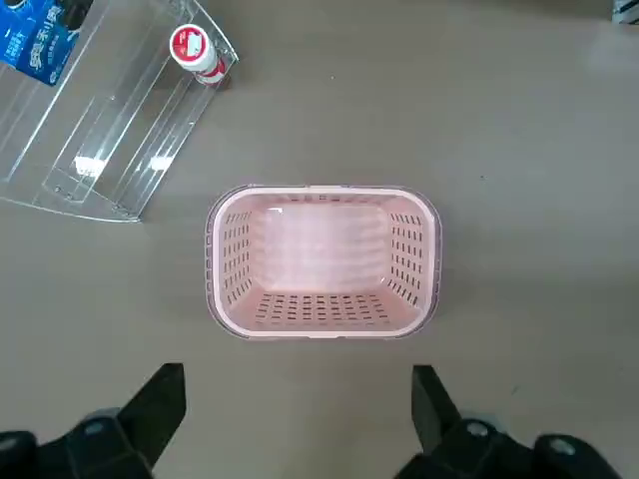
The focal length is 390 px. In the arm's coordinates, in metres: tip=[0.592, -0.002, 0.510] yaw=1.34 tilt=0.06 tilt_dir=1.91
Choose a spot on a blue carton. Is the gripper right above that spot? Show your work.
Blue carton: pixel (38, 29)
Where the gripper would land: (305, 247)
Gap right in the image ≈ -0.261 m
Gap up in the image ≈ 0.242 m
Image right, in the arm's axes = (cos(yaw), sin(yaw)) = (cos(1.34), sin(1.34)) = (0.229, 0.973)
Image up, in the arm's axes = (-sin(yaw), cos(yaw)) = (-0.973, 0.229)
Move = gap right × image right + gap up × image up = -0.261 × (0.229, 0.973) + 0.242 × (-0.973, 0.229) = (-0.295, -0.199) m
Target = tip + move = (0.592, -0.002) + (-0.295, -0.199) = (0.297, -0.201) m
Distance to move = √((-0.295)² + (-0.199)²) = 0.356 m
Lined up (within 0.02 m)? 0.356 ≥ 0.02, so no
